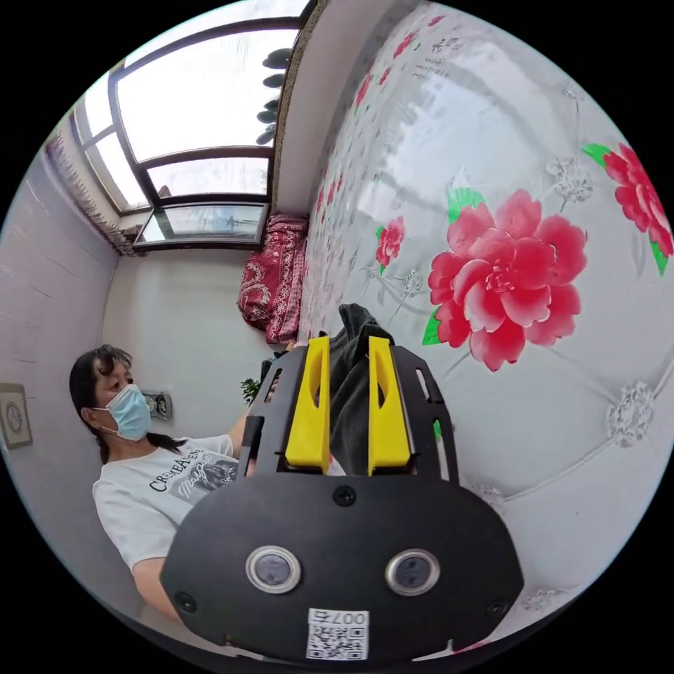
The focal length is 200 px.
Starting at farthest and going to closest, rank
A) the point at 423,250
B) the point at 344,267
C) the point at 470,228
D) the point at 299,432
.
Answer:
the point at 344,267 > the point at 423,250 > the point at 470,228 > the point at 299,432

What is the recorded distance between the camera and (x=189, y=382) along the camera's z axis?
1.559 m

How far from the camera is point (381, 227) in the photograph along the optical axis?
0.265 meters

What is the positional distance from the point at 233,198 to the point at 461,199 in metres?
2.095

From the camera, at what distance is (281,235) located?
1416mm

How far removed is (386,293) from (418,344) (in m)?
0.095

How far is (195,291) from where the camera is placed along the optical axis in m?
1.610

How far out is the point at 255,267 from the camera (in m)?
1.421

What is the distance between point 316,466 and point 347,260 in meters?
0.426

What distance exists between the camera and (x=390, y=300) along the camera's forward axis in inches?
9.35

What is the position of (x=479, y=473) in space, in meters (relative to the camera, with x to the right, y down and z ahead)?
(0.098, 0.089, 0.099)

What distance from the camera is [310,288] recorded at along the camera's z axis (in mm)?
975

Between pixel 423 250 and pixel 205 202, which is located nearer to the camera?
pixel 423 250

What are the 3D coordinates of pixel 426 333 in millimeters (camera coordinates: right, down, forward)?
(82, -11, 173)

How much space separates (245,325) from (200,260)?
88.0 cm

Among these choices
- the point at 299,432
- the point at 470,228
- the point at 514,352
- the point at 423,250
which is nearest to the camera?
the point at 299,432

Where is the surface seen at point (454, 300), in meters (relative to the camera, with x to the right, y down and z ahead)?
(0.094, -0.037, 0.142)

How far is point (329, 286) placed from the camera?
1.837 feet

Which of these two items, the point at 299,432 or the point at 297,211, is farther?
the point at 297,211

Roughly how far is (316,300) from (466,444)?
0.738 metres

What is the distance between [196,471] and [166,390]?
6.103 ft

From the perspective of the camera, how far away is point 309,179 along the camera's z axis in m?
1.119

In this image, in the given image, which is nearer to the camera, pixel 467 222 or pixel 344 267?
pixel 467 222
